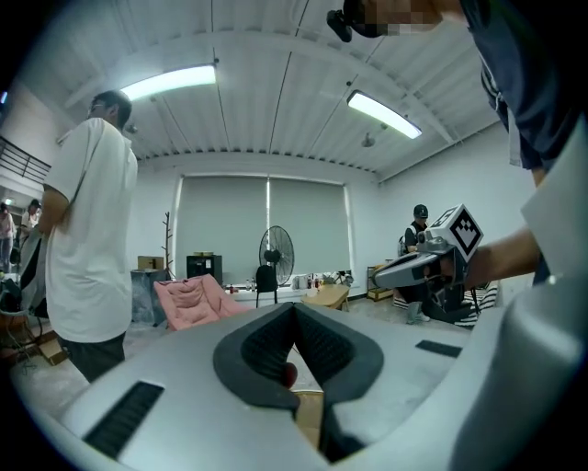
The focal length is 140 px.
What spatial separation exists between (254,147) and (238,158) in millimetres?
370

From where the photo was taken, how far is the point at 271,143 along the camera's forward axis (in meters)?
2.192

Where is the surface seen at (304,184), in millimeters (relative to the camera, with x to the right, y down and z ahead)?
(238, -1118, 2905)

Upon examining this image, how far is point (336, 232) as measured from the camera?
2.960m

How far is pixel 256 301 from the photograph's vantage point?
87.32 inches

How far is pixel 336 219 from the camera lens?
9.825 ft

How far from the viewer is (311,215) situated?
2.862 m

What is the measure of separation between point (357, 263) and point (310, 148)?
2.537 metres

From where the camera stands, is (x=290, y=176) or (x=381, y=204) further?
(x=381, y=204)

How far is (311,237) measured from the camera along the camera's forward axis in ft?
9.217

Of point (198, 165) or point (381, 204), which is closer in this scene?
point (198, 165)

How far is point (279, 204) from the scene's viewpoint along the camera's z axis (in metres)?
2.729

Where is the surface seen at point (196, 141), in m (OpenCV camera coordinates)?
(-1.676, -1.633, 1.829)

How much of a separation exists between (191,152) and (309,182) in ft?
8.193

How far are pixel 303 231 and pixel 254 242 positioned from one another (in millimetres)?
978

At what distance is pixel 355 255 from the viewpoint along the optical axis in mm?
2864

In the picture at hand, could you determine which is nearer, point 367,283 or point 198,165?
point 198,165

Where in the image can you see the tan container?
(309,412)
